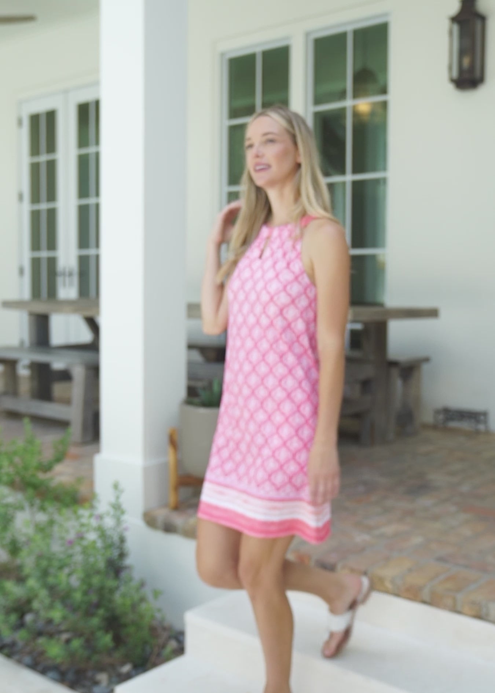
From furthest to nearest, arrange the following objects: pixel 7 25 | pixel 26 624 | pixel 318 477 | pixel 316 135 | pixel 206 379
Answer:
pixel 7 25
pixel 316 135
pixel 206 379
pixel 26 624
pixel 318 477

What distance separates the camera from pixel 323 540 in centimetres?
185

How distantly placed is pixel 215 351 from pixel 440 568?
308 cm

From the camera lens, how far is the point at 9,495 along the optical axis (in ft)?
10.9

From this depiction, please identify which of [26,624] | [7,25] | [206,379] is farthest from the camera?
[7,25]

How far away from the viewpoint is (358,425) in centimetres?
494

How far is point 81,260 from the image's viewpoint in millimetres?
7586

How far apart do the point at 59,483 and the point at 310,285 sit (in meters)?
2.05

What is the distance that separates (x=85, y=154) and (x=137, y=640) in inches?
220

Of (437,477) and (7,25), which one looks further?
(7,25)

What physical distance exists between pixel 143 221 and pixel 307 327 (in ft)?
4.85

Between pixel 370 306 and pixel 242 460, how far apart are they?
8.49 ft

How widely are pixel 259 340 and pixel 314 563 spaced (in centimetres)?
105

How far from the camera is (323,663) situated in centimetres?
227

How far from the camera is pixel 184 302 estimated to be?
3.38 meters

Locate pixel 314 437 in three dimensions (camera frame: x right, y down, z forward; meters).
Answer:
(0.16, 0.21, 1.85)

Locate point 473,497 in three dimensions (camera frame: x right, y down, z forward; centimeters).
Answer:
(97, 65, 340)

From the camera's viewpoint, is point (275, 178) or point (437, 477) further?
point (437, 477)

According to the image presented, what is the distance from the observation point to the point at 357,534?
287cm

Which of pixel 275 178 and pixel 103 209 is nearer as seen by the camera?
pixel 275 178

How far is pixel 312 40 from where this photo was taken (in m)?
5.70

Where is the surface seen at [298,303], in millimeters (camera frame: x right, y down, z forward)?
(120, -101, 1862)

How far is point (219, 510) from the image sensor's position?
1.96m
